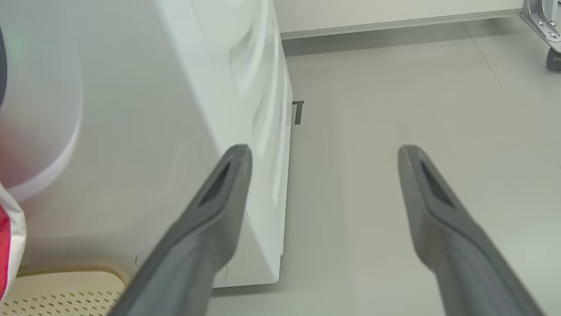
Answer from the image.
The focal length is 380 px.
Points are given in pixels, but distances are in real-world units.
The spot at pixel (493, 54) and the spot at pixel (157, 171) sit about 31.8 inches from each other.
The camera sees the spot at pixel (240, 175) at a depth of 3.8 inches.
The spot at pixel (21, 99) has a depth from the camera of 12.6 inches.
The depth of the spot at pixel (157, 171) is 13.6 inches.
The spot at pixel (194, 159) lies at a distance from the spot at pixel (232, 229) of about 10.0 inches.
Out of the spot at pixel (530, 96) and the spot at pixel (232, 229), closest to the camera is the spot at pixel (232, 229).
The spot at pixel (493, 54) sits 32.4 inches from the camera.
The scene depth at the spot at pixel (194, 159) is 13.1 inches.
